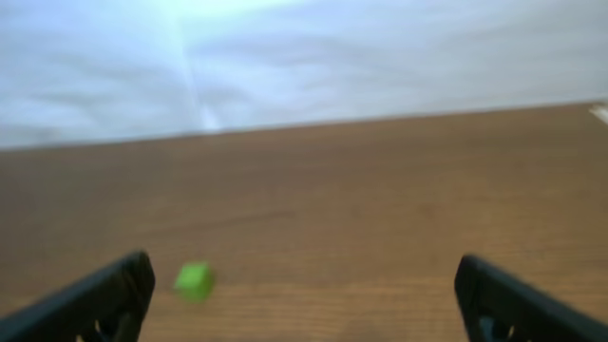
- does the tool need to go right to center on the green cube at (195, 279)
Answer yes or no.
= no
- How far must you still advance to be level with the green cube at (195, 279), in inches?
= 6.0
